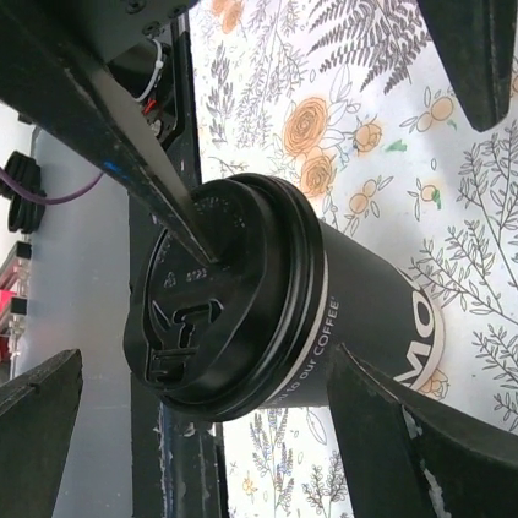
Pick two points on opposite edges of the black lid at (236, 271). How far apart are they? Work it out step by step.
Physical size ≈ 8.2 cm
Edges: (170, 404), (280, 184)
Size in the image = √((280 − 170)² + (404 − 184)²) = 246 px
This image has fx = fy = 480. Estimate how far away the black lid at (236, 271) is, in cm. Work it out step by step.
Depth = focal length × physical size / size in the image = 480 × 8.2 / 246 = 16.0 cm
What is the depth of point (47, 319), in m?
0.71
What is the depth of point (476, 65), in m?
0.13
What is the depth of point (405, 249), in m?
0.24
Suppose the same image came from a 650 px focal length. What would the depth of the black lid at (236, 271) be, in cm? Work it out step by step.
Depth = focal length × physical size / size in the image = 650 × 8.2 / 246 = 21.7 cm
